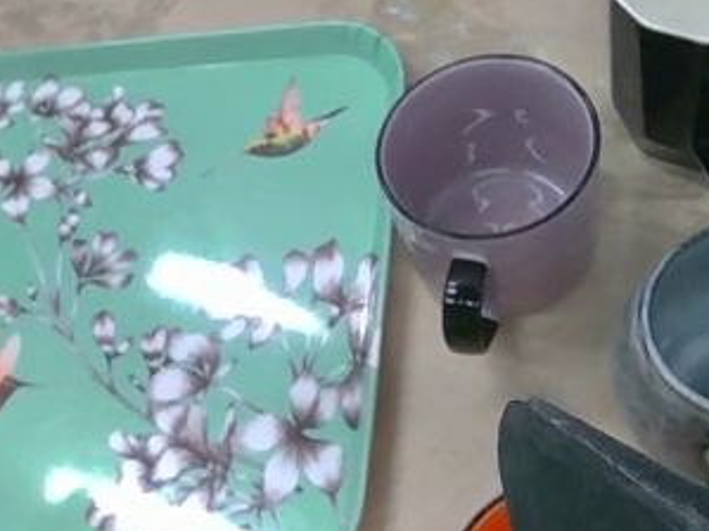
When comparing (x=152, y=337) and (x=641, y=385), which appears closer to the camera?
(x=641, y=385)

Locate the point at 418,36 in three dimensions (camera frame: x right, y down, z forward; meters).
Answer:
(0.032, -0.123, 0.575)

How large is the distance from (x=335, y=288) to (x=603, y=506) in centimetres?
39.5

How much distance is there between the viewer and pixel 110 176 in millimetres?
569

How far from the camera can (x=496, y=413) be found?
46.8 cm

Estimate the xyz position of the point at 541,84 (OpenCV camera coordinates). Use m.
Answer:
(0.074, -0.074, 0.441)

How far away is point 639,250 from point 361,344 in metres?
0.132

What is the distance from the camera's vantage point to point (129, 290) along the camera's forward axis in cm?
53.0

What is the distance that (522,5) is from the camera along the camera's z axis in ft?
1.872

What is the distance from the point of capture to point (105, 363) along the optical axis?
51.4cm

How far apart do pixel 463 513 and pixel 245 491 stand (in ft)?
0.322

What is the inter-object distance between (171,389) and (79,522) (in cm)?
7.8

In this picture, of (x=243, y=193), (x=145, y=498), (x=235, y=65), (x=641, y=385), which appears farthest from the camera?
(x=235, y=65)

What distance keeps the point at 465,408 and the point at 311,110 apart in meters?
0.188

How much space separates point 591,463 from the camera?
12.0 cm

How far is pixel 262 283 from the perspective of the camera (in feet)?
1.698

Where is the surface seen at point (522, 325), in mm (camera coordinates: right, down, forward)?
(74, 28, 485)

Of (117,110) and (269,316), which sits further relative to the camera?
(117,110)

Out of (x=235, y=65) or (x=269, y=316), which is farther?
(x=235, y=65)

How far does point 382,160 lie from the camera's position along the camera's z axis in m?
0.438

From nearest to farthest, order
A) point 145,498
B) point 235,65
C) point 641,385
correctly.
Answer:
point 641,385 → point 145,498 → point 235,65

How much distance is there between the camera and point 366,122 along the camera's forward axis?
551 millimetres

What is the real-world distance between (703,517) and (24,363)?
470 mm
